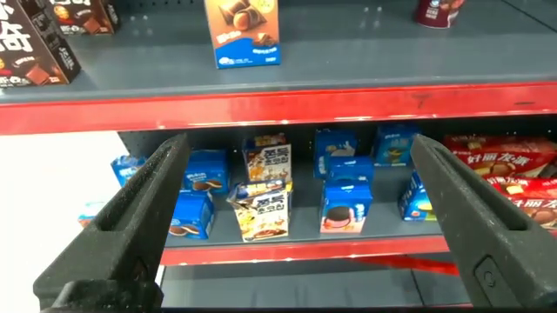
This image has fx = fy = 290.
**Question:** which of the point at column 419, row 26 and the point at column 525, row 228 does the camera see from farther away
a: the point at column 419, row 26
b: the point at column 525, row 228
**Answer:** a

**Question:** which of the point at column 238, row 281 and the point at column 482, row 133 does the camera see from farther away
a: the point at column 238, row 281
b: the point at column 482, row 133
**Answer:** a

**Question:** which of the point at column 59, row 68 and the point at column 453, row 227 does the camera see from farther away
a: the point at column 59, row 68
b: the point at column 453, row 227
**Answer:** a

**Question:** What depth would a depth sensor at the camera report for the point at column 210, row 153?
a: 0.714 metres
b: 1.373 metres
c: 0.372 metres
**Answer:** a

